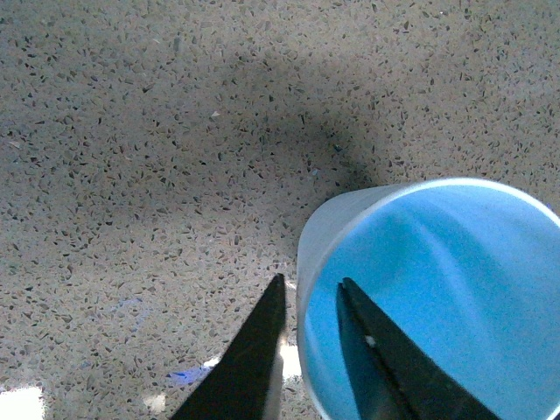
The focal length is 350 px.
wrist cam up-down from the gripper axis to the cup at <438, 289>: 3 centimeters down
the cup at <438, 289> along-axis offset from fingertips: 3 centimeters
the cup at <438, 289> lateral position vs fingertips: 6 centimeters to the right
